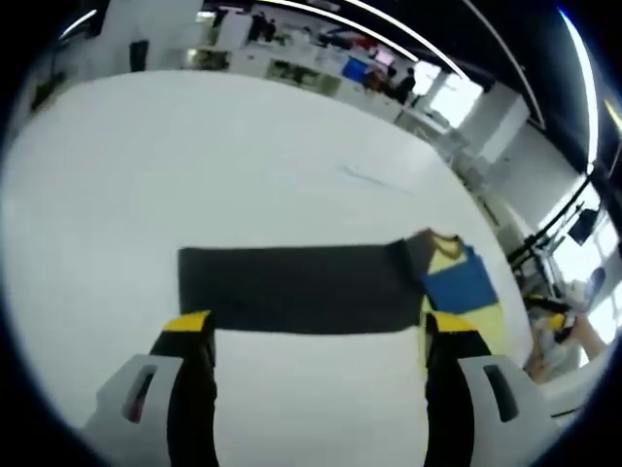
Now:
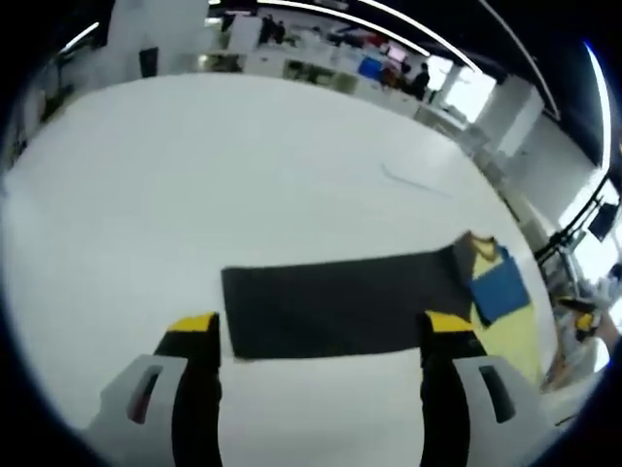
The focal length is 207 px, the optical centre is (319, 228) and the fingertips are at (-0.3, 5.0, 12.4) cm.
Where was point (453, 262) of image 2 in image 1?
[405, 256]
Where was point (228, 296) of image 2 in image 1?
[182, 274]
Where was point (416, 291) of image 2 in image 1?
[363, 281]
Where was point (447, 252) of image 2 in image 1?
[398, 246]
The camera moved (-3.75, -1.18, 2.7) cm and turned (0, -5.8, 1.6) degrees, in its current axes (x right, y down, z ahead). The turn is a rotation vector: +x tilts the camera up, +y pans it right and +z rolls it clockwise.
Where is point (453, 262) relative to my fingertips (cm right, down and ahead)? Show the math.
In image 1: (405, 256)
Lens distortion: too large to triangulate
Depth ≈ 27.3 cm
Right of the camera ≈ 21.2 cm
Down from the camera ≈ 5.4 cm
From the fingertips = (right, down, depth) − fingertips = (21.2, 5.4, 27.3) − (-0.3, 5.0, 12.4) = (21.5, 0.4, 14.9) cm
Between the fingers? no
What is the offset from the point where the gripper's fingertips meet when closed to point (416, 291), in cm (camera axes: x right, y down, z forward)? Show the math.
In image 1: (363, 281)
Lens distortion: too large to triangulate
Depth ≈ 22.9 cm
Right of the camera ≈ 12.2 cm
Down from the camera ≈ 7.9 cm
From the fingertips = (right, down, depth) − fingertips = (12.2, 7.9, 22.9) − (-0.3, 5.0, 12.4) = (12.5, 2.9, 10.5) cm
Between the fingers? no
